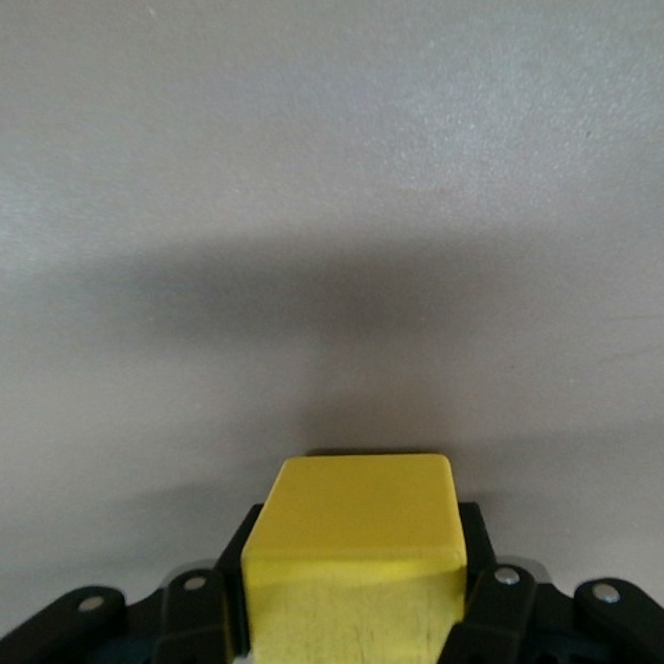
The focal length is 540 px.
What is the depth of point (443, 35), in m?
0.13
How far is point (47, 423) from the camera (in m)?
0.16
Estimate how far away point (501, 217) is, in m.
0.14
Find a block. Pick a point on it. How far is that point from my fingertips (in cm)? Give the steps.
Where the fingertips would meet: at (365, 529), depth ≈ 16.4 cm
Block: at (357, 531), depth ≈ 12.2 cm
Ahead = object depth - fingertip depth = 12.2 - 16.4 = -4.2 cm
Right of the fingertips ≈ 0.1 cm
Down from the fingertips ≈ -1.4 cm
Straight-line distance = sqrt(ahead^2 + right^2 + down^2) = sqrt((-4.2)^2 + 0.1^2 + (-1.4)^2) = 4.4 cm
